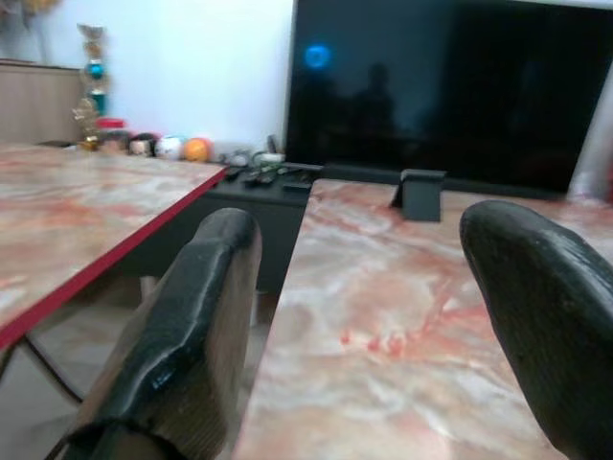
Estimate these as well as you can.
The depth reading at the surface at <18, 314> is 32.1 cm.
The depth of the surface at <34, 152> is 86.9 cm.
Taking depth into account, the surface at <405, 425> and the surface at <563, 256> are 22.1 cm apart.
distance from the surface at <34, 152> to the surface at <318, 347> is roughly 87.1 cm
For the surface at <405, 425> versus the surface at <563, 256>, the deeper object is the surface at <405, 425>.
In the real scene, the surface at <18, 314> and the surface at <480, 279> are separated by 36.5 cm, point to point.
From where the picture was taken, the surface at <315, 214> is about 63.4 cm away.
